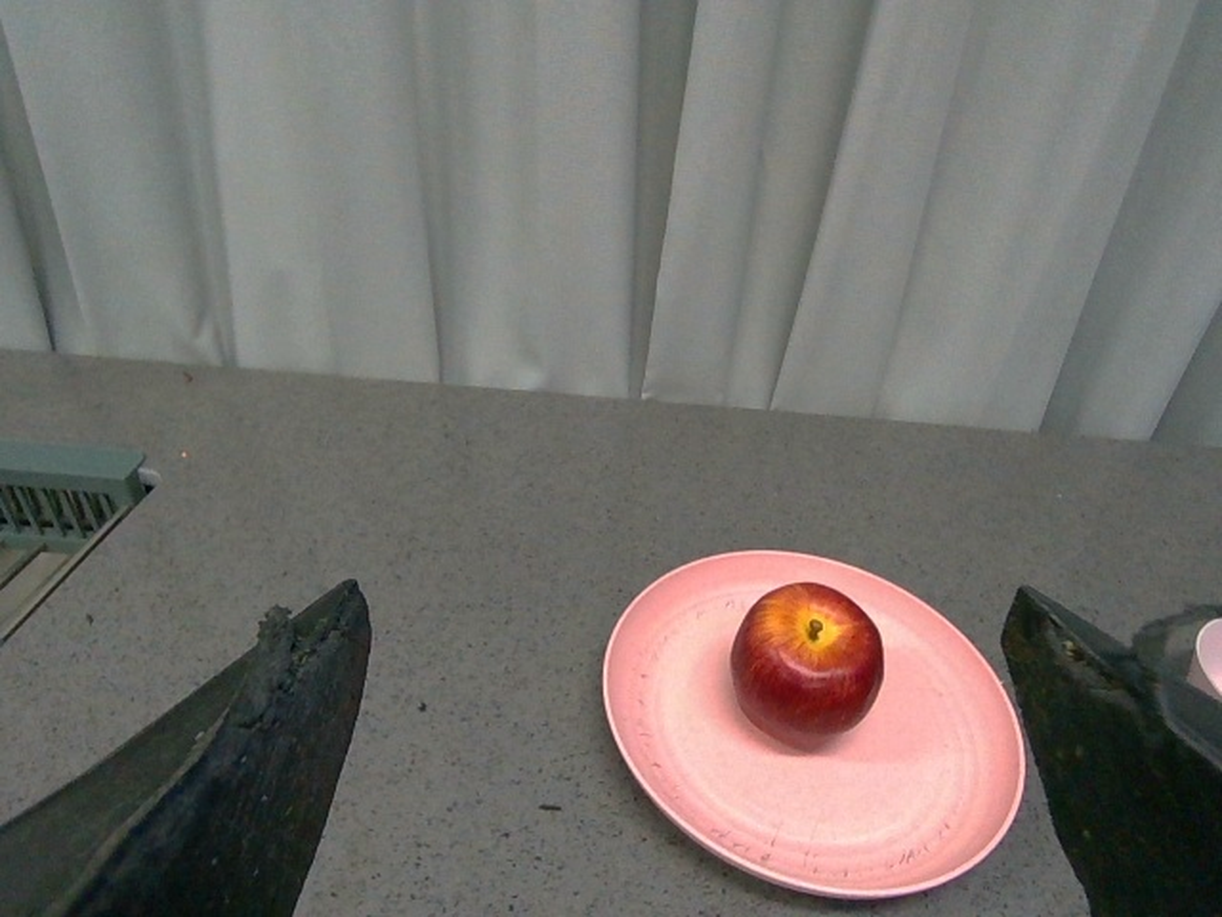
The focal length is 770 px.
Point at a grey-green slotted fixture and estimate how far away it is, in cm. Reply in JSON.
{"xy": [65, 495], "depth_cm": 61.5}
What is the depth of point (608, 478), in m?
0.64
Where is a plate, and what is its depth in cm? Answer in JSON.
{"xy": [884, 812], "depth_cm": 38.3}
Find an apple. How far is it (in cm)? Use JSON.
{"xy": [808, 644], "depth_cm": 38.7}
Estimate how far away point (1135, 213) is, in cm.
65.0
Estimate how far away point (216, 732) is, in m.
0.07
